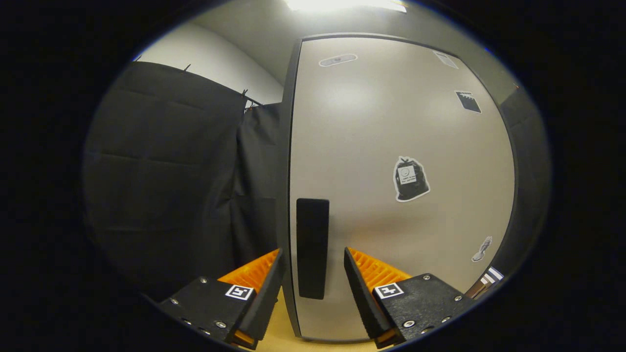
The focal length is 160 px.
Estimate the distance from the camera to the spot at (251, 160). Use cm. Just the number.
44.3
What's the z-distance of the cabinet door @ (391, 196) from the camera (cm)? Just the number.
14.7
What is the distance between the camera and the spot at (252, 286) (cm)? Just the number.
8.0
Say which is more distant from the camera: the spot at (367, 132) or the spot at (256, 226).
spot at (256, 226)
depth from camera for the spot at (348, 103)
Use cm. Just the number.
17.5
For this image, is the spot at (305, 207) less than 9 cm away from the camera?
Nope
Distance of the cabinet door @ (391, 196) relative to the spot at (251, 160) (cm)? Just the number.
40.8
